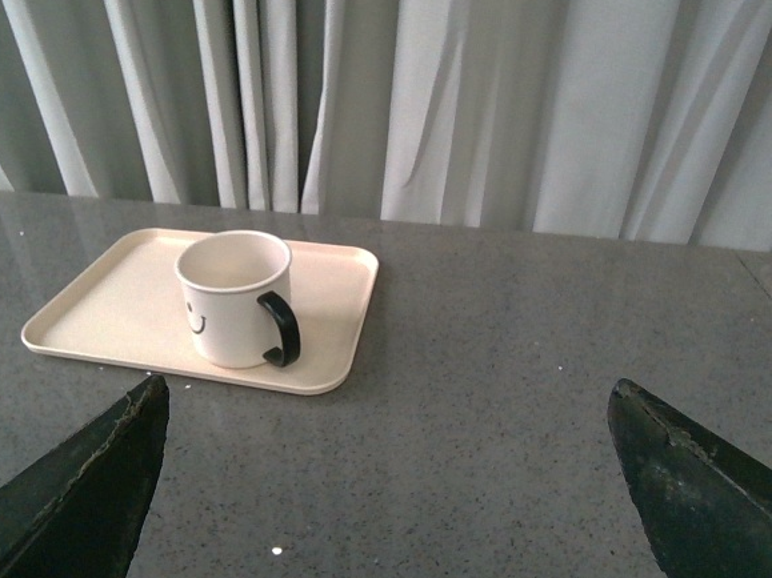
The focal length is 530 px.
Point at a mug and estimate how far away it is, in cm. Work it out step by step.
Location: (234, 273)
Opposite edges: (230, 232), (243, 366)
Size in the image = sqrt((243 - 230)^2 + (366 - 232)^2) = 135 px
True size: about 11.8 cm
Depth = focal length * true size / size in the image = 530 * 11.8 / 135 = 46.3 cm
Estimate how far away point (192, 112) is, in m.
0.678
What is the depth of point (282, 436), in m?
0.388
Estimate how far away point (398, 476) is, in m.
0.360
